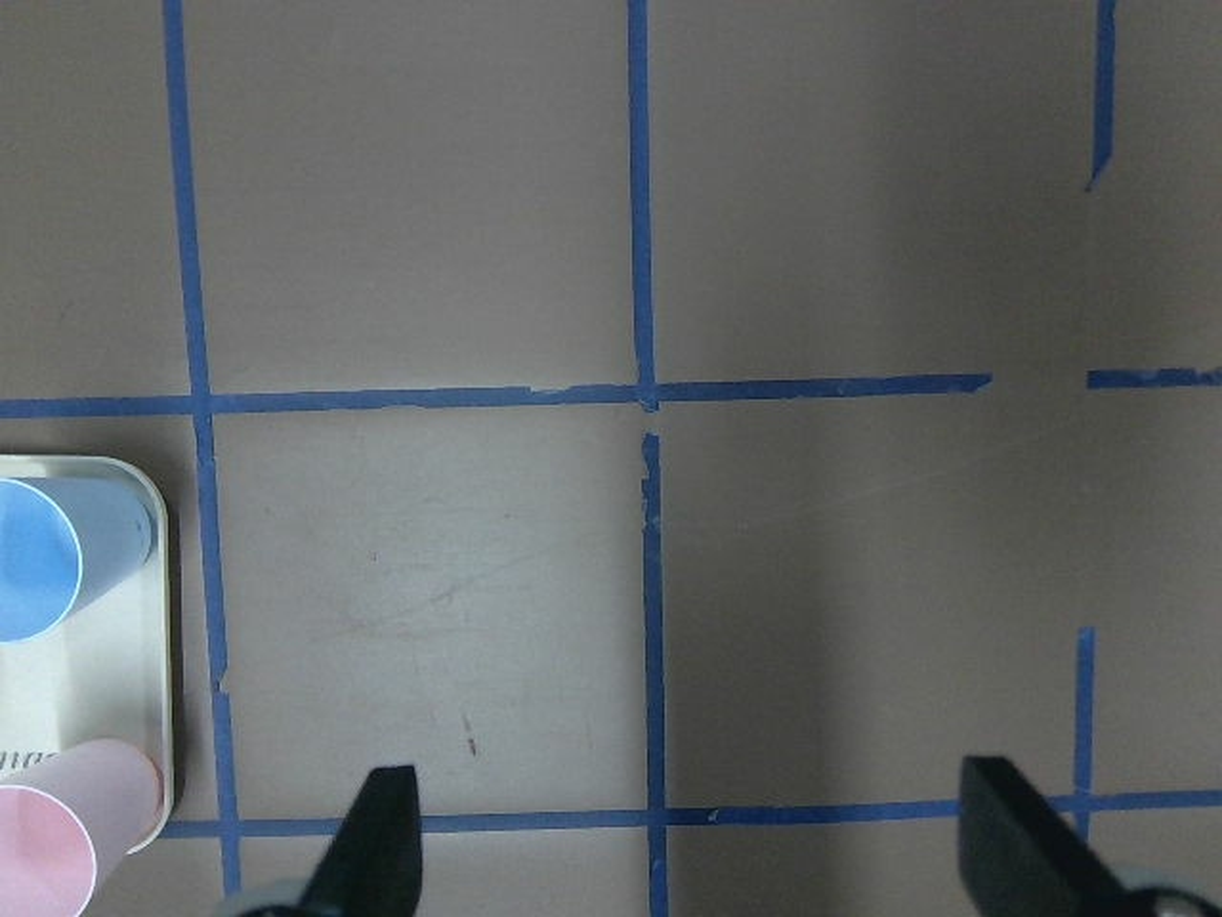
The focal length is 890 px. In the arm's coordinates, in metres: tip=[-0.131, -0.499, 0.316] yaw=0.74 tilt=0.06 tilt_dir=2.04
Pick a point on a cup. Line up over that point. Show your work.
Cup: pixel (73, 533)
Where the gripper would land: (635, 535)
Offset right in the image ≈ -0.254 m
Offset up in the image ≈ 0.018 m
Image right, in the arm's axes = (cos(yaw), sin(yaw)) = (cos(0.74), sin(0.74)) = (0.738, 0.674)
Image up, in the arm's axes = (-sin(yaw), cos(yaw)) = (-0.674, 0.738)
Move = offset right × image right + offset up × image up = -0.254 × (0.738, 0.674) + 0.018 × (-0.674, 0.738) = (-0.200, -0.158) m
Goal = tip + move = (-0.131, -0.499) + (-0.200, -0.158) = (-0.331, -0.657) m
Length of the move = √((-0.200)² + (-0.158)²) = 0.255 m
Lined up before moving (within 0.02 m)? 0.255 ≥ 0.02, so no
